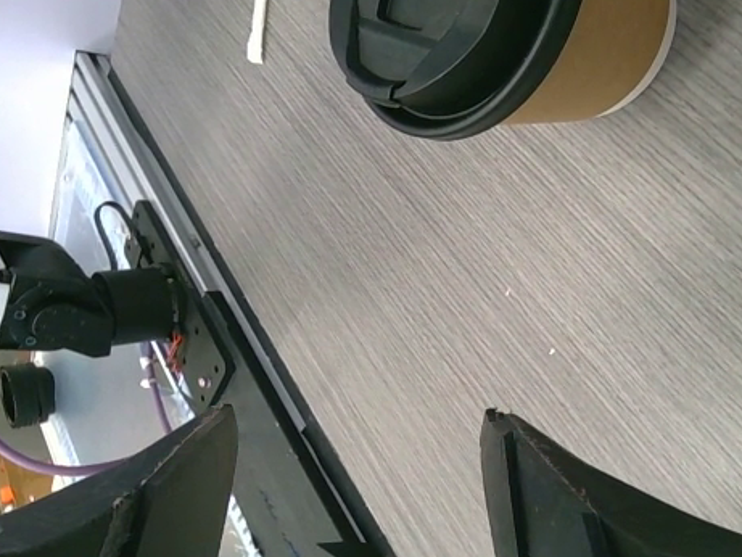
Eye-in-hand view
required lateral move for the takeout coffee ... right
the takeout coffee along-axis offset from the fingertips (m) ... 0.084
